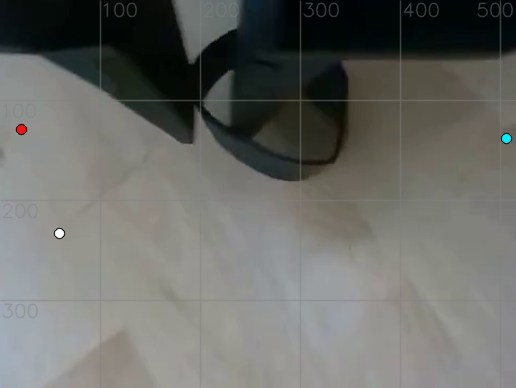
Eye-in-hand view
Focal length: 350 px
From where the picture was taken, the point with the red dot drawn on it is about 14cm away.
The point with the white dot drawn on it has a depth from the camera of 14cm.
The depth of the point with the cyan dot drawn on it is 10cm.
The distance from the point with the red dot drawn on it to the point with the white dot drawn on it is 5cm.
